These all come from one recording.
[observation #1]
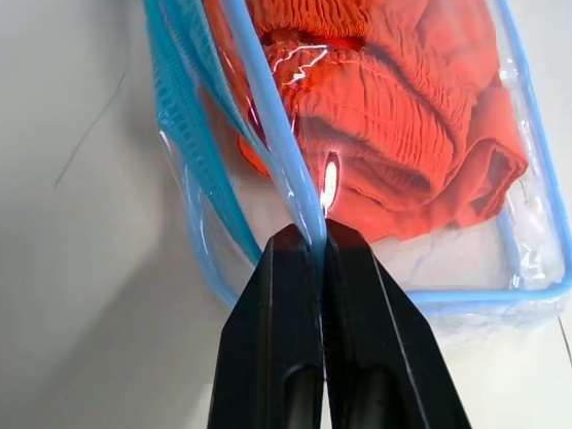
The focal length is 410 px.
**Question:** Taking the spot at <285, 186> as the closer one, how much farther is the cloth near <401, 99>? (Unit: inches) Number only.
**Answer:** 1.6

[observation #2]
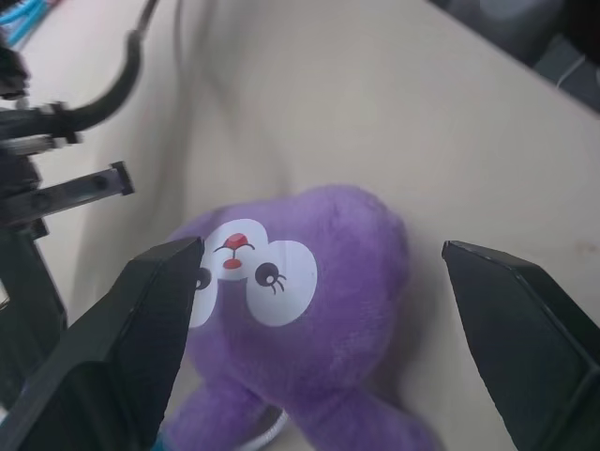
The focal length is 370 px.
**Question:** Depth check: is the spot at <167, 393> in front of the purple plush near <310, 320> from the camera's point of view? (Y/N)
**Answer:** Y

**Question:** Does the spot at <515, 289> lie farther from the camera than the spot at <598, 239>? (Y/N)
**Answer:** N

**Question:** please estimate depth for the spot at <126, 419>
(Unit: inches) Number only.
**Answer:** 2.4

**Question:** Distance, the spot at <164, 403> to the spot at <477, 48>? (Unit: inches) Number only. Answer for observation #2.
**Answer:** 7.6

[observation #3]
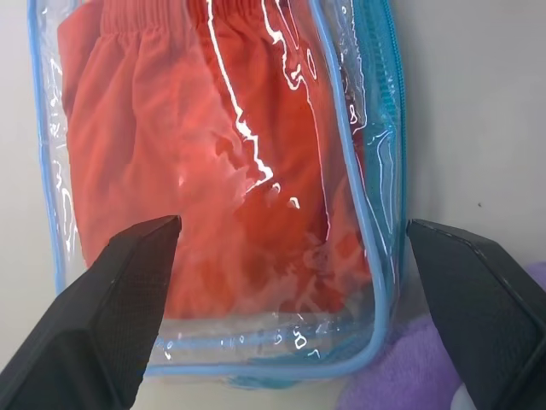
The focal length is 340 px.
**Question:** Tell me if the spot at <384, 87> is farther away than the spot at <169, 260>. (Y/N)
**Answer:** Y

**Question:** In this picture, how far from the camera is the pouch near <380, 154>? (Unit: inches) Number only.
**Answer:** 4.3

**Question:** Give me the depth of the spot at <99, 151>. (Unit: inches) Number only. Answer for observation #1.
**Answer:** 5.3

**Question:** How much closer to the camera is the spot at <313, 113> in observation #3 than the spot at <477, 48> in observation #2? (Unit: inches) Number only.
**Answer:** 2.3

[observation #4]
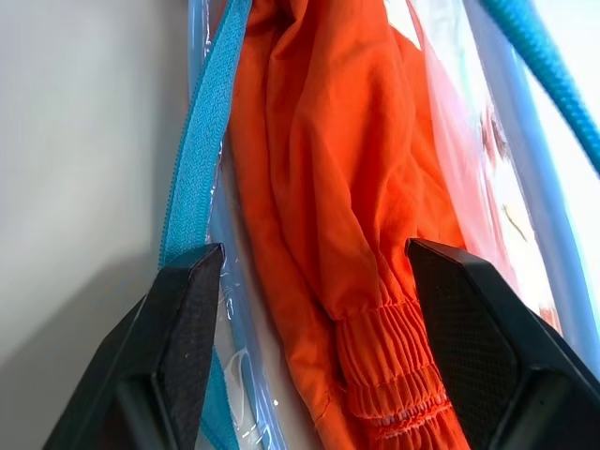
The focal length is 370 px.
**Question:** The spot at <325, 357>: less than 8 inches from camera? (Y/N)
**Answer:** Y

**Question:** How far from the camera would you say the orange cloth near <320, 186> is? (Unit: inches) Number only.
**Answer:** 4.2

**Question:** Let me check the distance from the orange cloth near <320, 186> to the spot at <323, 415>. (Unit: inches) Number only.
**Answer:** 2.5

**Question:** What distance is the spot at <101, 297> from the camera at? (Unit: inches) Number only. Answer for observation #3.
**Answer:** 2.4

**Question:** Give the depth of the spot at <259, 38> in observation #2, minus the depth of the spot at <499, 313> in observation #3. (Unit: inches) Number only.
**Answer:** 7.1

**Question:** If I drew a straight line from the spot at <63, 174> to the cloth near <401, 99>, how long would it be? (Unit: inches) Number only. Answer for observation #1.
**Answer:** 4.3

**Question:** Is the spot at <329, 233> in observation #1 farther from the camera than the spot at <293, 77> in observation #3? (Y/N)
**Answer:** N

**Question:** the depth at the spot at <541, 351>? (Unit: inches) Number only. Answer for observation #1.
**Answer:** 9.0

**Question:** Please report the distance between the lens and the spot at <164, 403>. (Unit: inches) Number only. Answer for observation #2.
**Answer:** 2.9

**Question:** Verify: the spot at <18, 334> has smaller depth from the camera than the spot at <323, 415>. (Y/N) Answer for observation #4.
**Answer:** Y

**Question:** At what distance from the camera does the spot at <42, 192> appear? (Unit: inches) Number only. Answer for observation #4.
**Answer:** 3.7

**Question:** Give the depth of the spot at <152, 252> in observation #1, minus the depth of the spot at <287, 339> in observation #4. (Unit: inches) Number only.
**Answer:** 1.0

